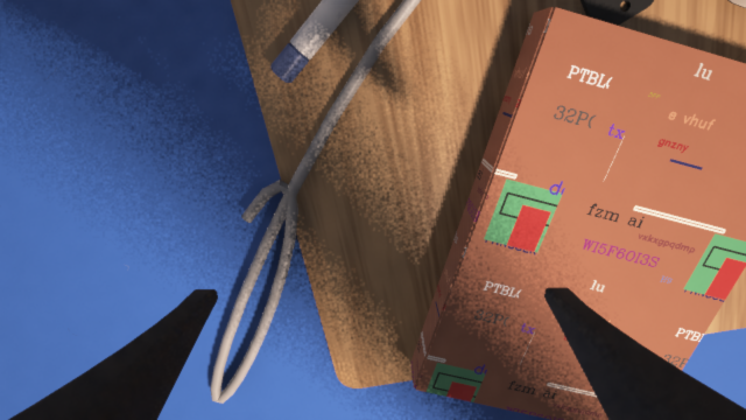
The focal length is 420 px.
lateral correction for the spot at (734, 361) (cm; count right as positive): 18.9
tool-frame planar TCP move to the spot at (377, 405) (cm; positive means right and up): -0.1, -12.4
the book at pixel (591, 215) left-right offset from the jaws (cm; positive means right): 8.8
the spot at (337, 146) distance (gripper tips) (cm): 8.7
